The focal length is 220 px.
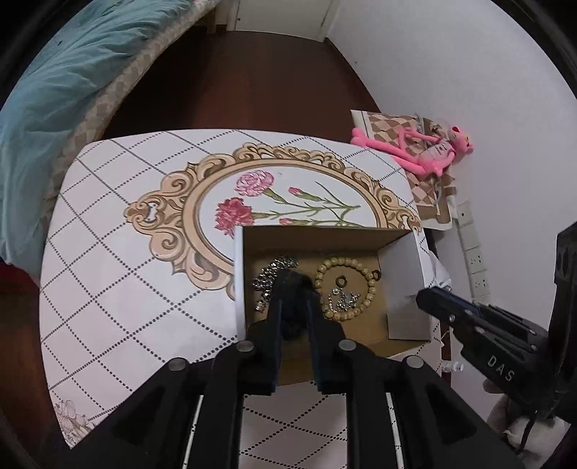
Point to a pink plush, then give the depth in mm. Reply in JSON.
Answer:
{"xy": [415, 148], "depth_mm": 731}

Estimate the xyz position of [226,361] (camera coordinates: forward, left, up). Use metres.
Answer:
(0.070, 0.023, -0.042)

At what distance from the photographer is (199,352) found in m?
0.187

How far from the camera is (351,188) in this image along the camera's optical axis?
0.965 ft

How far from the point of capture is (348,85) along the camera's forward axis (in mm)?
1221

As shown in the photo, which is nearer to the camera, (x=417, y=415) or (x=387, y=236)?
(x=417, y=415)

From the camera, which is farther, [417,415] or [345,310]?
[345,310]

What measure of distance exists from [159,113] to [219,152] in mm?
893

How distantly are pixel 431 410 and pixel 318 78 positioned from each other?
1.608 meters

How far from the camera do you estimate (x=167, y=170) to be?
237mm

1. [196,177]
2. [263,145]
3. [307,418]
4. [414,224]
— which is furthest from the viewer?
[414,224]

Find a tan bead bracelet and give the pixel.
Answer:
(343,261)

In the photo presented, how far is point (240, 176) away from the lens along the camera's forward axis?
258 mm

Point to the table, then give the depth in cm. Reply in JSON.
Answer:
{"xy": [126, 235], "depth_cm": 20.1}

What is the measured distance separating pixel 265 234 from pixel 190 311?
0.357 feet

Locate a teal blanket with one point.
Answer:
(54, 90)

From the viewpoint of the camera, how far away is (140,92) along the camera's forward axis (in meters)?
0.790

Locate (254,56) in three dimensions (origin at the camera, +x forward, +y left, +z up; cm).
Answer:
(110.9, 24.3, 131.6)

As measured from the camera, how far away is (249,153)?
0.893 feet

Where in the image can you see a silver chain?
(271, 274)

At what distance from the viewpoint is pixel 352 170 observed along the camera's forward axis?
30.6cm

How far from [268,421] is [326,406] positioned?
6.6cm

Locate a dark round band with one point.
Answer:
(293, 318)
